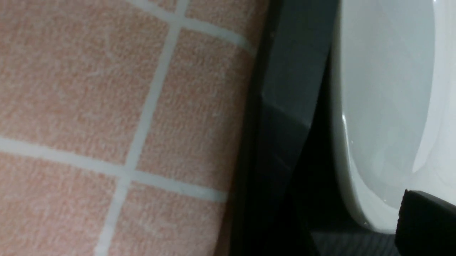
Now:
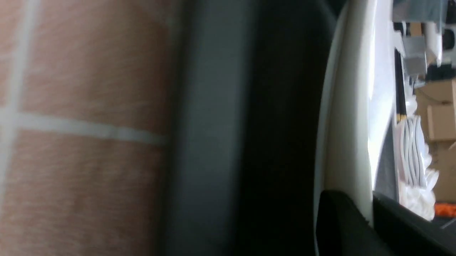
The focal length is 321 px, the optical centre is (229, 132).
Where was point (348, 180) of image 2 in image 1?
moved
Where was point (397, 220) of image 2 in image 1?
on the gripper
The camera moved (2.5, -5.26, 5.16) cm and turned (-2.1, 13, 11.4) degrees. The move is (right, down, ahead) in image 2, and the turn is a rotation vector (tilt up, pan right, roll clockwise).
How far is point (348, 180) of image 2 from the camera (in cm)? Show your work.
Match in image 1: it moved, so can't triangulate
Depth ≈ 11.0 cm
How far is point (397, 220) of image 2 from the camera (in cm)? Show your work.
Match in image 1: it moves with the camera, so can't triangulate
Depth ≈ 9.6 cm
